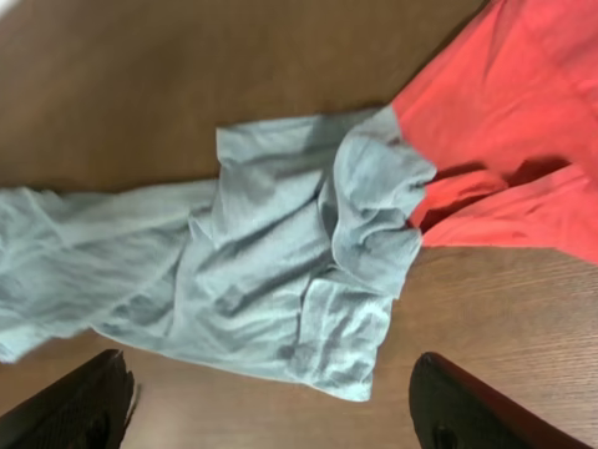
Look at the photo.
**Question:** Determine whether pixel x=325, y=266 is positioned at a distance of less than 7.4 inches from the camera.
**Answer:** No

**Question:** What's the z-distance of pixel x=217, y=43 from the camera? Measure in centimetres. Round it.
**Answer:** Approx. 36 centimetres

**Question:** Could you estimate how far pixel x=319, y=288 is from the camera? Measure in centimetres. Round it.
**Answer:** Approx. 33 centimetres

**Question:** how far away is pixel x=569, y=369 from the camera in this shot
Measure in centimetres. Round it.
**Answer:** Approx. 28 centimetres

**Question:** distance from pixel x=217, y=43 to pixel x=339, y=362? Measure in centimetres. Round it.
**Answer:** Approx. 30 centimetres

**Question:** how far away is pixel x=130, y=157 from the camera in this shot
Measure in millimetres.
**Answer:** Approx. 405 millimetres

